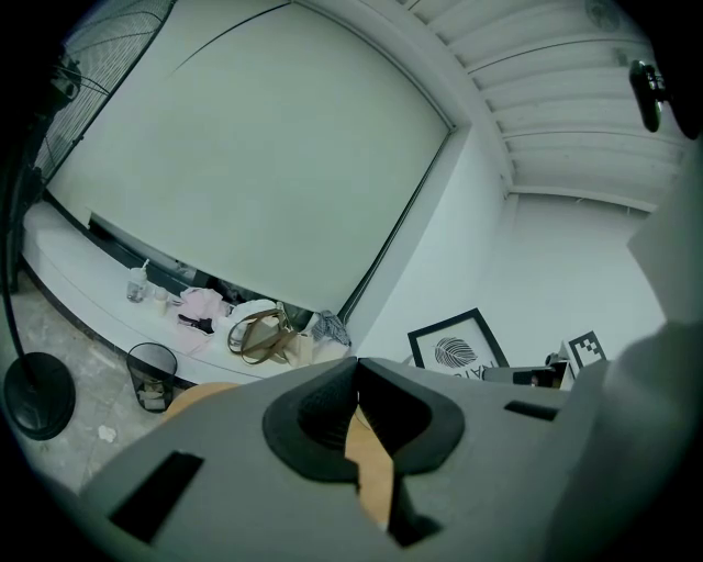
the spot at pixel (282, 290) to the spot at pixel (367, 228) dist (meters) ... 0.64
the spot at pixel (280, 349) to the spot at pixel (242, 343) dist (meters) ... 0.23
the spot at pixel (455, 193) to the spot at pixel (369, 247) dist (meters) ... 0.71
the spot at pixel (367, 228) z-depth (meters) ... 1.02
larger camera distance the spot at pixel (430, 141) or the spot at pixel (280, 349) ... spot at pixel (430, 141)
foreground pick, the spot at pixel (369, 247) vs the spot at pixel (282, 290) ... spot at pixel (282, 290)
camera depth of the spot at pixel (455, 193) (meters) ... 0.96
